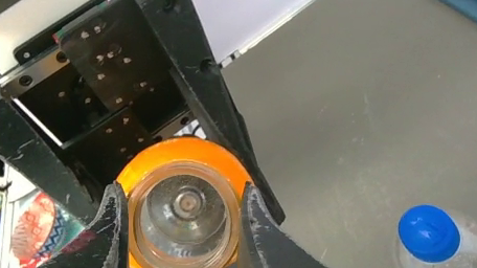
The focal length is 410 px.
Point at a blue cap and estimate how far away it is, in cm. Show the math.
Position in the image: (428, 232)
Edges: (410, 252), (448, 215)
Size in the image = √((448 - 410)² + (252 - 215)²) = 53 px
Actual size ≈ 3.0 cm
Distance from the camera = focal length × actual size / size in the image = 410 × 3.0 / 53 = 23.2 cm
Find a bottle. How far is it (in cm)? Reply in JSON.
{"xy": [445, 248], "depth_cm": 22.4}
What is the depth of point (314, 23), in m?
0.678
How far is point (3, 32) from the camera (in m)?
0.175
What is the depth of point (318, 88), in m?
0.615
